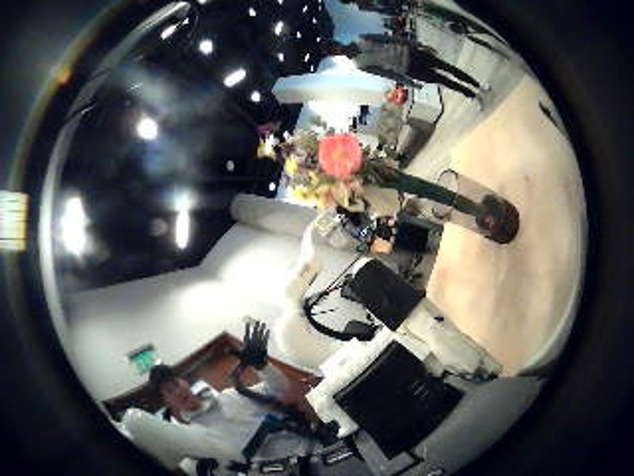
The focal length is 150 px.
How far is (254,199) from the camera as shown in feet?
10.24

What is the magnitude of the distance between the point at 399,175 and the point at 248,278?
2446 millimetres

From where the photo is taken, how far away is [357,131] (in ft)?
12.48

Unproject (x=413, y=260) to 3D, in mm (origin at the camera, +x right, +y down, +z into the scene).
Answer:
(1563, 404, 2045)

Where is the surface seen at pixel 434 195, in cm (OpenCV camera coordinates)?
(27.4, -8.8, 27.0)

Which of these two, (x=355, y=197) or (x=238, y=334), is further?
(x=238, y=334)

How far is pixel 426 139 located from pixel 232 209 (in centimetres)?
431.8

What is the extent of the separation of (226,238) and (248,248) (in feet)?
2.19

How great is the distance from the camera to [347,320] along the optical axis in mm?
1792

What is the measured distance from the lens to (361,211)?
30.6 centimetres

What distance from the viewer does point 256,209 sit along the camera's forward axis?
3.01 meters

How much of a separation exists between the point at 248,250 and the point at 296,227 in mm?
1024

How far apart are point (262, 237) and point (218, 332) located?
6.599 feet

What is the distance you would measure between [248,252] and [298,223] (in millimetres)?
1098

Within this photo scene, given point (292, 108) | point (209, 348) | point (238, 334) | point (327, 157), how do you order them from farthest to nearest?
point (292, 108), point (238, 334), point (209, 348), point (327, 157)

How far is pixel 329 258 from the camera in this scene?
2643 millimetres

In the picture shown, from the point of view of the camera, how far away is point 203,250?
2.69 metres

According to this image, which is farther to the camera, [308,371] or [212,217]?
[212,217]

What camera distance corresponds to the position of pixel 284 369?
115.6cm

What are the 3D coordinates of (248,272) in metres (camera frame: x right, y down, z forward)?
(-1.061, 0.629, 2.335)

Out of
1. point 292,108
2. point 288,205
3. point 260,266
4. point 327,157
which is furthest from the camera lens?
point 292,108

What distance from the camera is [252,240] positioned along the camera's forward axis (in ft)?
9.66
